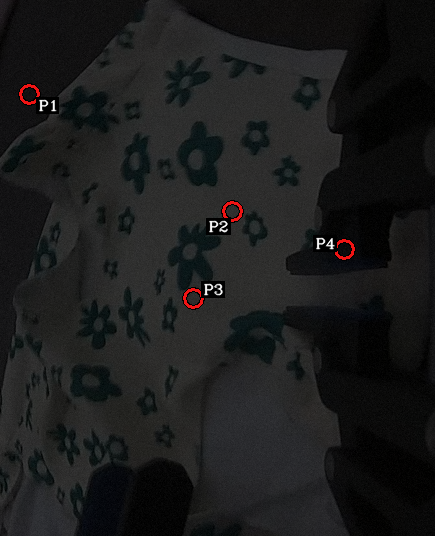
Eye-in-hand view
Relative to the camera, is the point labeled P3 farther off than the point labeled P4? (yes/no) yes
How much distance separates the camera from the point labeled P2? 200 mm
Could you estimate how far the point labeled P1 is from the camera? 413 mm
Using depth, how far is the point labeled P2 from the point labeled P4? 100 mm
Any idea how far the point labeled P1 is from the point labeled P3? 318 mm
